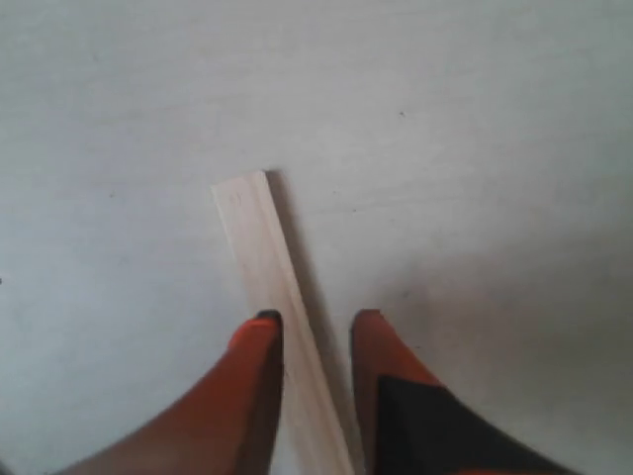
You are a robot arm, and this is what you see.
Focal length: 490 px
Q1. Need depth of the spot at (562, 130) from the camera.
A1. 16.2 centimetres.

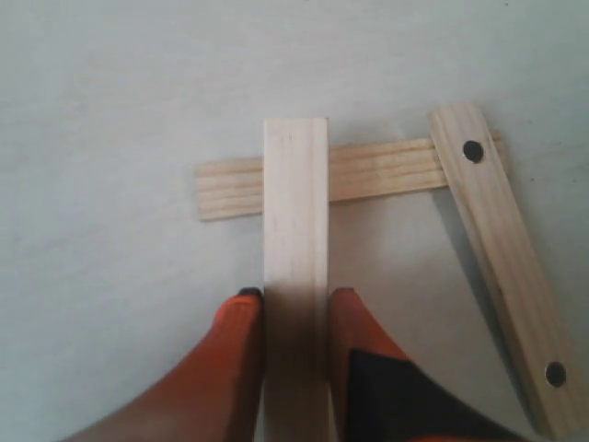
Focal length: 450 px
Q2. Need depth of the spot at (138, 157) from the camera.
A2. 14.3 centimetres.

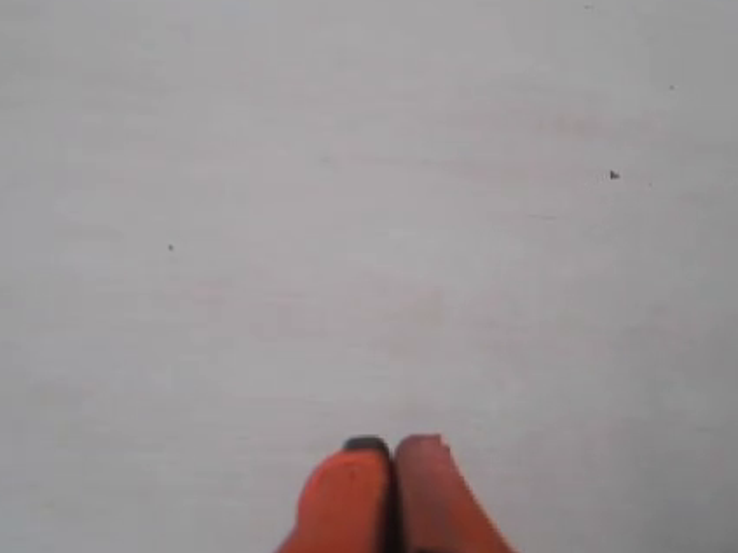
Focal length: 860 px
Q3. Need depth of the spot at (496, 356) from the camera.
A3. 38.0 centimetres.

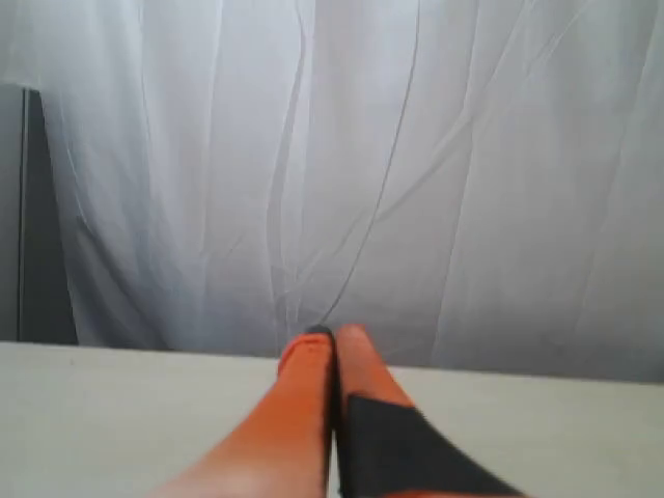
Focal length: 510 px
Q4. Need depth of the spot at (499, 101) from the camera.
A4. 78.0 centimetres.

